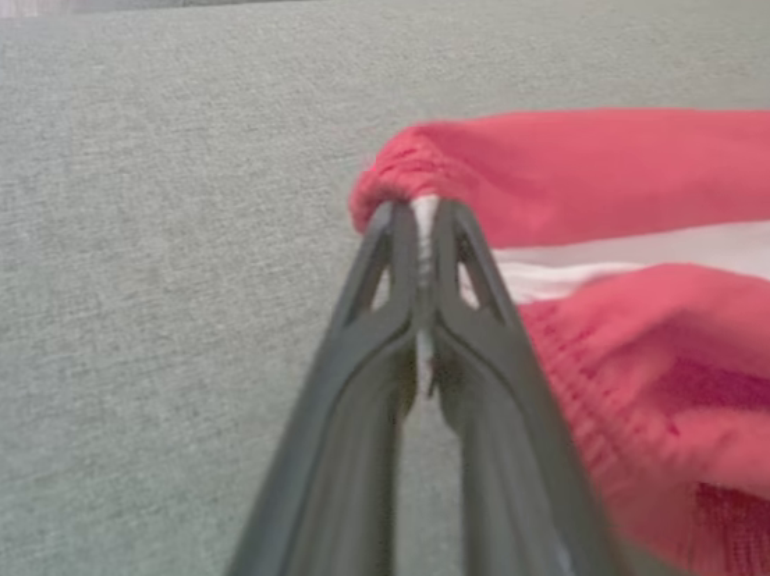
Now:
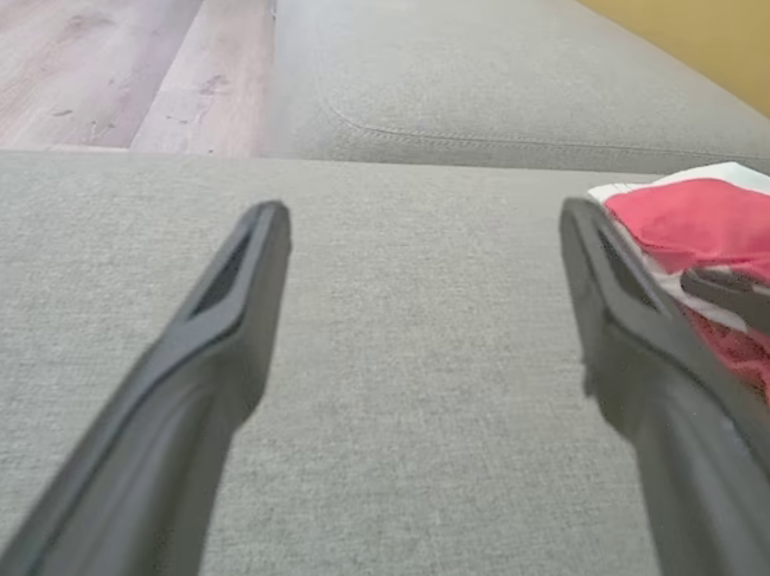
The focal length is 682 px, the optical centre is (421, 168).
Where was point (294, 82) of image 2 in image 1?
out of view
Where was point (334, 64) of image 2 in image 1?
out of view
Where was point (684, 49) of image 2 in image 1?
out of view
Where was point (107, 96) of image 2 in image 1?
out of view
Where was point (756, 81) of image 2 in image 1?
out of view
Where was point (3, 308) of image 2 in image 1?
out of view
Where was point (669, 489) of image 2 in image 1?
on the gripper
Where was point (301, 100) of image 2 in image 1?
out of view
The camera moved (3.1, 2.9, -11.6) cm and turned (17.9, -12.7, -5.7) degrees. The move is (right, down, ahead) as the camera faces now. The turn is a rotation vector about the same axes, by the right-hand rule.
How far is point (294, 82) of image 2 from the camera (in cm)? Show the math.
Same point in image 1: out of view, so can't triangulate
Depth by eye ≈ 78.0 cm
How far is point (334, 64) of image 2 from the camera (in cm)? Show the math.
Same point in image 1: out of view, so can't triangulate
Depth by eye ≈ 72.6 cm
